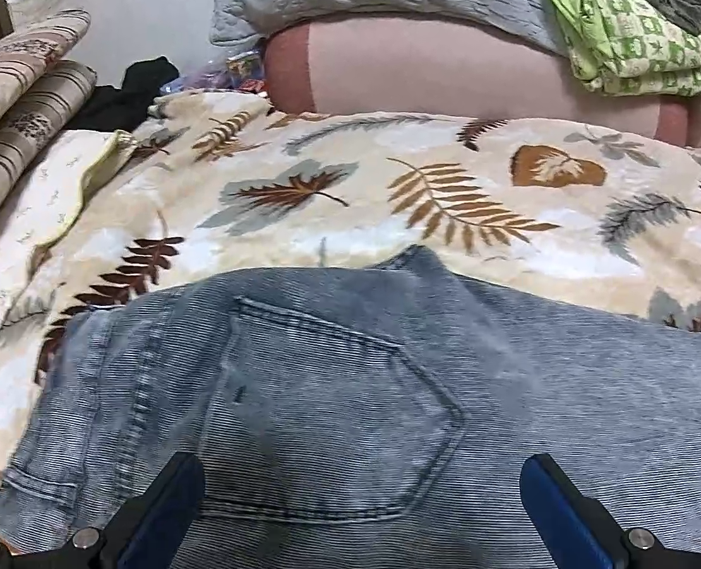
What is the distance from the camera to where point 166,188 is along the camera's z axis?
14.95 inches

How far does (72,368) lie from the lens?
0.184 metres

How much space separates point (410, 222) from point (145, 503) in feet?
0.955

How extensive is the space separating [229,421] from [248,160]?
369 mm

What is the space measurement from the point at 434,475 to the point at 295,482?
0.207 feet

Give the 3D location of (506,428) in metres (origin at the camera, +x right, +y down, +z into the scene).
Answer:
(0.077, 0.068, 0.169)

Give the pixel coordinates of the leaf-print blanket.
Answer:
(360, 198)

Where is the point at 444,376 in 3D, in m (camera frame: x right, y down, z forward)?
(0.049, 0.047, 0.193)

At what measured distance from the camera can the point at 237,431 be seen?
15.9cm

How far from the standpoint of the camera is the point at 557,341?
0.684ft

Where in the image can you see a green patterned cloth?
[645,40]

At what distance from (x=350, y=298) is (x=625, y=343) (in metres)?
0.177

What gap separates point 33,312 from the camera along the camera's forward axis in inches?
11.29

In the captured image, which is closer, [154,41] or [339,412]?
[339,412]

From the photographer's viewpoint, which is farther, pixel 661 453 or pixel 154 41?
pixel 154 41

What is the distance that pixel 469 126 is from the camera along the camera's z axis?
49.5 cm

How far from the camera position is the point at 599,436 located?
0.159 metres

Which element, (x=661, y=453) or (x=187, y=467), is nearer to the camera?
(x=187, y=467)

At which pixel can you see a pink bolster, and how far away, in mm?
(455, 72), 533 mm

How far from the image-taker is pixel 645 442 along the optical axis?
151 mm
